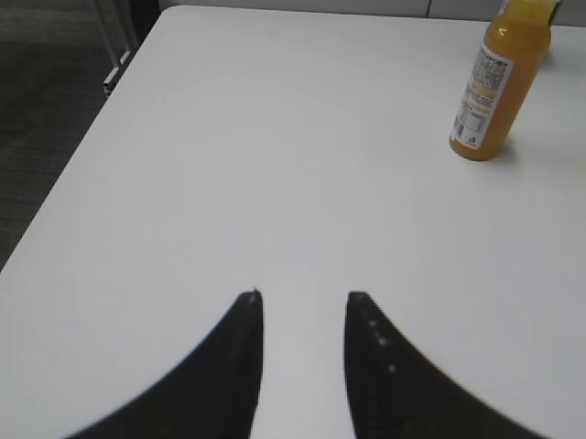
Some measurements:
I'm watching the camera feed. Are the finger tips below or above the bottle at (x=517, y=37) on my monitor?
below

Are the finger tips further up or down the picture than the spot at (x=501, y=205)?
down

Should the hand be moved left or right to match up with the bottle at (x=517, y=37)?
right

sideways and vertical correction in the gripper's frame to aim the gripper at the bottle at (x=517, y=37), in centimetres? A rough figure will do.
right by 18 centimetres / up by 7 centimetres

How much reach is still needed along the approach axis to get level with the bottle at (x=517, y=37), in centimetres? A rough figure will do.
about 30 centimetres

